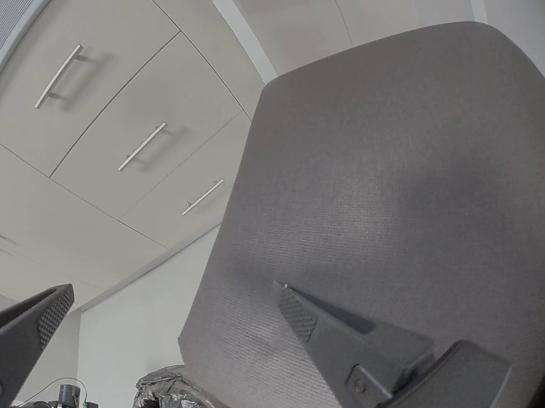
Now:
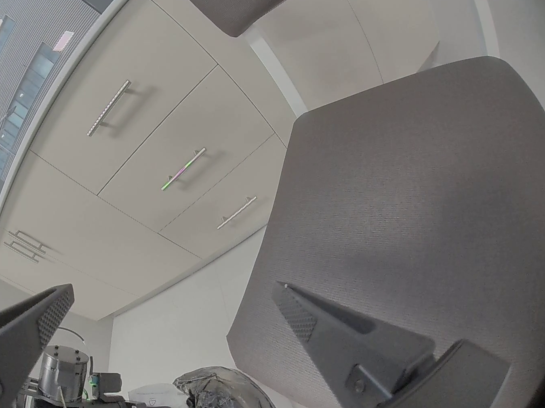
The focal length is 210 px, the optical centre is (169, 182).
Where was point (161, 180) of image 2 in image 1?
[118, 159]
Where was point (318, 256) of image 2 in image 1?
[295, 231]
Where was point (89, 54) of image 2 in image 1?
[41, 19]
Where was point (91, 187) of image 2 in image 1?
[43, 168]
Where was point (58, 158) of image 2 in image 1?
[6, 135]
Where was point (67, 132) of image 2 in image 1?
[16, 106]
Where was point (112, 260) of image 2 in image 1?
[71, 250]
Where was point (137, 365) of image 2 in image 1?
[105, 362]
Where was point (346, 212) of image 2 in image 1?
[328, 174]
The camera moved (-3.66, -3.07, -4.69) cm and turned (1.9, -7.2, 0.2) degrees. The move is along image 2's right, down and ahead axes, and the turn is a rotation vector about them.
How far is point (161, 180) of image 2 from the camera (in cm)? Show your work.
Match in image 1: (118, 159)
Lens distortion: small
With the camera's turn undone = (118, 159) rotated by (-1.9, 7.2, -0.2) degrees = (145, 167)
Parallax in x = 145 − 161 = -16 px
Pixels from centre = 145 − 169 = -24 px
Depth = (focal length × move right − pixels from centre × move ahead) ÷ parallax = (210 × (-3.66) − (-24) × (-4.69)) ÷ (-16) = (-768.6 − 112.56) ÷ (-16) = -881.16 ÷ (-16) = 55.1 cm
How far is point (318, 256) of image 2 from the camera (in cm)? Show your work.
Match in image 1: (295, 231)
Lens distortion: too large to triangulate
Estimated depth ≈ 16.3 cm
